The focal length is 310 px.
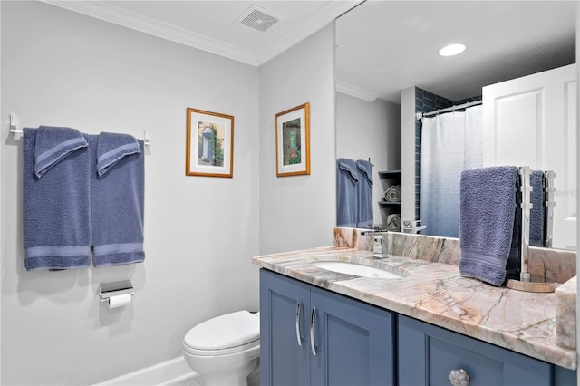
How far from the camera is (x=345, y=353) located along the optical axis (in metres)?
1.10

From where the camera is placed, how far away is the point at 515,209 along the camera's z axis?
41.4 inches

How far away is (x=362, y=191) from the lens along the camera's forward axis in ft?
6.10

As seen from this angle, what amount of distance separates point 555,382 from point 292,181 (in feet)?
5.73

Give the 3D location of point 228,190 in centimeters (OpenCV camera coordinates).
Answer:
(-48, -2, 245)

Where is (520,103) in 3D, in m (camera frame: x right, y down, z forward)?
(0.87, -0.34, 1.18)

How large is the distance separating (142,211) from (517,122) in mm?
2022

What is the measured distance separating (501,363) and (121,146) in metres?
2.04

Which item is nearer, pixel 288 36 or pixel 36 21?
pixel 36 21

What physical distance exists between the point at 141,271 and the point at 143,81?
4.14 ft

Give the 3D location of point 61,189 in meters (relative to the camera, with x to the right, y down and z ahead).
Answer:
(-1.27, -0.02, 1.74)

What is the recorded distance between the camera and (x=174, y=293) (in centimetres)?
218

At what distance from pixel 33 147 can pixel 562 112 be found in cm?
238

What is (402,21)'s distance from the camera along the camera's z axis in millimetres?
1562

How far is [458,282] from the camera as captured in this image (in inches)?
43.6

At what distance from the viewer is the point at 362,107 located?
1.83 m

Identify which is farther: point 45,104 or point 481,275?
point 45,104

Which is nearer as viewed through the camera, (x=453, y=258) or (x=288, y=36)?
(x=453, y=258)

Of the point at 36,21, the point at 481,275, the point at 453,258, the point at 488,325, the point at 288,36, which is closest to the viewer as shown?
the point at 488,325

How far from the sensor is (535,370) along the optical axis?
0.68 m

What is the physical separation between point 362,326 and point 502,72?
1.13 meters

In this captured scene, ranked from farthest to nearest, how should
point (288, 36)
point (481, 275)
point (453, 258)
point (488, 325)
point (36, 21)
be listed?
point (288, 36), point (36, 21), point (453, 258), point (481, 275), point (488, 325)

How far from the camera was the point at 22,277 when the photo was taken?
1.70 metres
